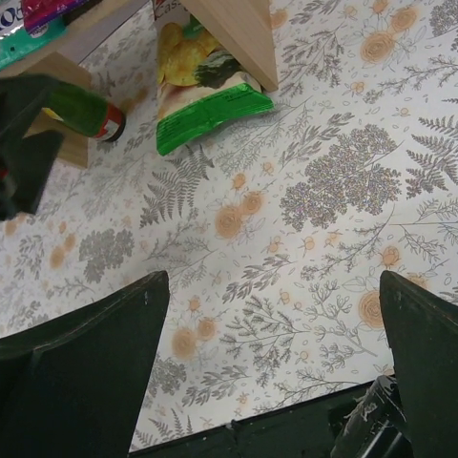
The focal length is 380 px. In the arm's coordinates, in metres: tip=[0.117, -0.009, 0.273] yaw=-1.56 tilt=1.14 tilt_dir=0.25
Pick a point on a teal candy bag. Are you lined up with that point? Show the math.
Teal candy bag: pixel (1, 40)
Where the gripper would land if it went straight down: (397, 299)
Error right in the image ≈ -0.334 m
Error up in the image ≈ 0.261 m
Image right, in the arm's axes = (cos(yaw), sin(yaw)) = (cos(-1.56), sin(-1.56)) = (0.011, -1.000)
Image up, in the arm's axes = (-sin(yaw), cos(yaw)) = (1.000, 0.011)
Move = error right · image right + error up · image up = -0.334 · (0.011, -1.000) + 0.261 · (1.000, 0.011) = (0.257, 0.337) m
Goal = tip + move = (0.117, -0.009) + (0.257, 0.337) = (0.374, 0.328) m
Distance to move = √(0.257² + 0.337²) = 0.424 m
Lined up (within 0.02 m)? 0.424 ≥ 0.02, so no
